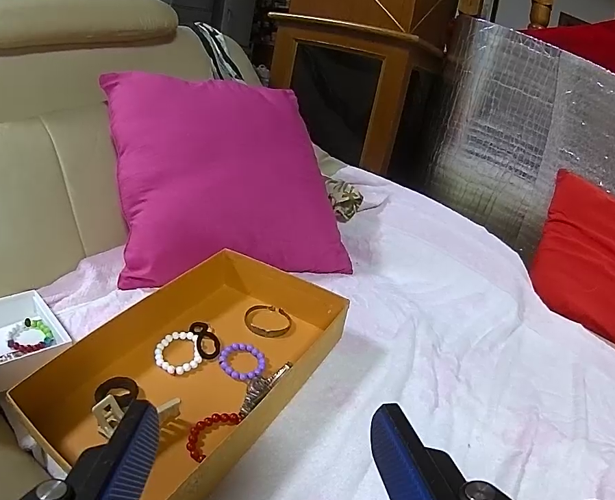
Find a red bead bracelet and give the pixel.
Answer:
(210, 431)

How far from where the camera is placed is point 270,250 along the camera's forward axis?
63.9 cm

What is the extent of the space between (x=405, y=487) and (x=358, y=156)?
3.596 ft

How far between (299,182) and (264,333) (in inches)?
11.12

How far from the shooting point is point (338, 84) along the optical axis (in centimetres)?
109.9

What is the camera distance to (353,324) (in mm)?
589

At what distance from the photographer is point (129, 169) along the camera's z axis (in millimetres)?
568

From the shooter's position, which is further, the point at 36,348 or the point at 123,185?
the point at 123,185

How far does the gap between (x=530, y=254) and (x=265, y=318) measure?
2.992 feet

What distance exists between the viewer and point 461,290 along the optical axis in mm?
737

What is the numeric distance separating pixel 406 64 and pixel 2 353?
1023 millimetres

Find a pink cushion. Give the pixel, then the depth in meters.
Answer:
(220, 177), 0.601 meters

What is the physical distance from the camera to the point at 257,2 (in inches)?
194.27

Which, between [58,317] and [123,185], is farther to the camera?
[123,185]

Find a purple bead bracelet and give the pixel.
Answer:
(243,361)

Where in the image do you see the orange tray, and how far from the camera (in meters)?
(322, 349), 0.479 meters

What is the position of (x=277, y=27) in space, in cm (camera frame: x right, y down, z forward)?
(-7.0, -65.2, 110.3)

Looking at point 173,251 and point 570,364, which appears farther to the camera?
point 570,364

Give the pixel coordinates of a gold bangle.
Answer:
(267, 319)

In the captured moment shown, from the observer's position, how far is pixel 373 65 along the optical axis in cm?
101.3

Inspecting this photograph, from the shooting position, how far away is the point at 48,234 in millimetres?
530

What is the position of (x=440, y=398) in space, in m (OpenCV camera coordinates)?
(0.171, 0.181, 0.485)

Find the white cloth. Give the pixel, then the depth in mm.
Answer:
(493,397), 505 mm
